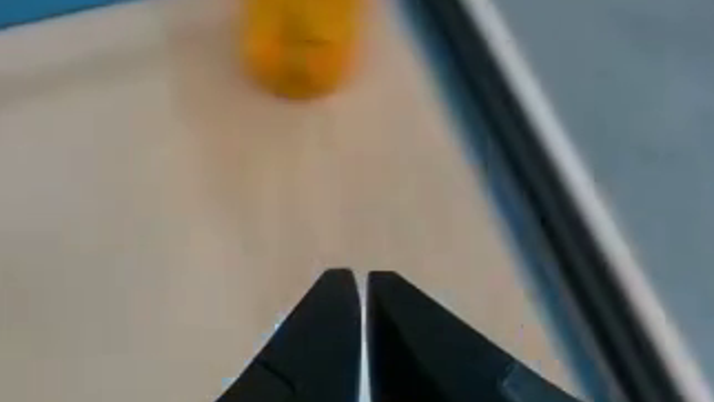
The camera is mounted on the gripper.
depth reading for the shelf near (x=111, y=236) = 0.210m
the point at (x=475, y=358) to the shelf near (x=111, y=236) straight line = 0.158m
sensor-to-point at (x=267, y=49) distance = 0.222m
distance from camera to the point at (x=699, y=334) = 1.231m
